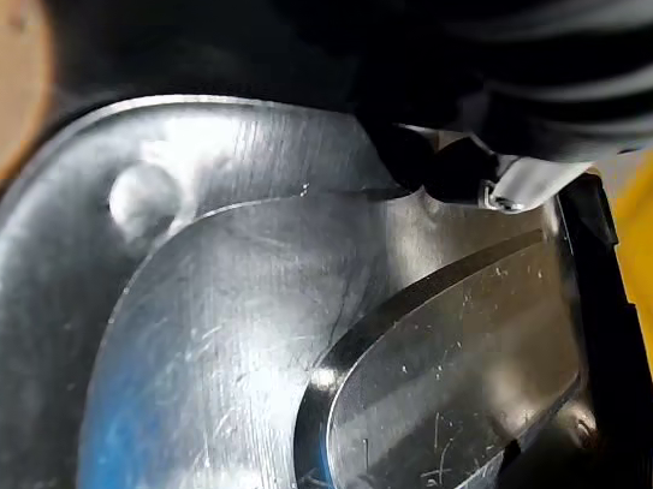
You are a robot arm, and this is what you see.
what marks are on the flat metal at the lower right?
fine scratches and scuffs
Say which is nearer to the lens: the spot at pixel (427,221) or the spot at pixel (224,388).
the spot at pixel (224,388)
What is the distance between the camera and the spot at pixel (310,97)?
4.4 inches
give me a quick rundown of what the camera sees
It's a close-up of a shiny silver metal surface with curved, stepped edges and a round bump near the upper left. Dark parts cover the top and right, including a black ribbed-looking shape with a small silver piece below it. There's a bit of yellow at the right edge and a tan patch in the top left corner.
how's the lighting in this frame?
It's uneven, with bright glare on the metal and deep black shadows along the top and right.
